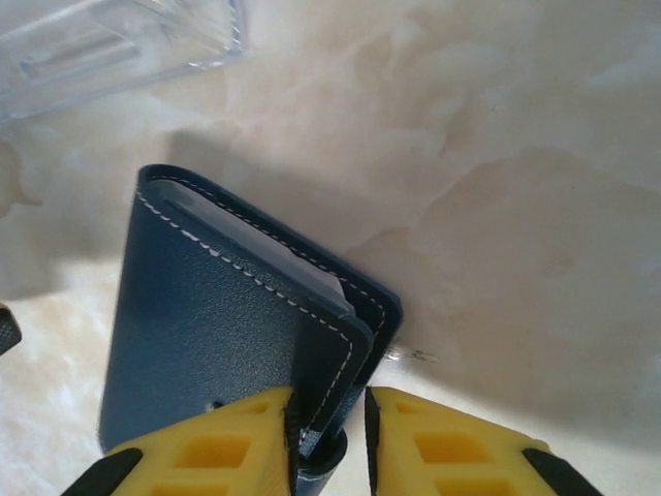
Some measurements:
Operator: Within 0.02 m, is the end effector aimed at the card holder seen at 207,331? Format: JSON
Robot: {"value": false}
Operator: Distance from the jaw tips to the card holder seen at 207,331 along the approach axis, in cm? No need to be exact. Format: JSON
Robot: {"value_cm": 1}
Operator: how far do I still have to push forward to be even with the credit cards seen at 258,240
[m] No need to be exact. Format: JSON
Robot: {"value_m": 0.02}
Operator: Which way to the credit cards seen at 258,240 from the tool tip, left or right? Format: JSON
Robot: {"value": "left"}
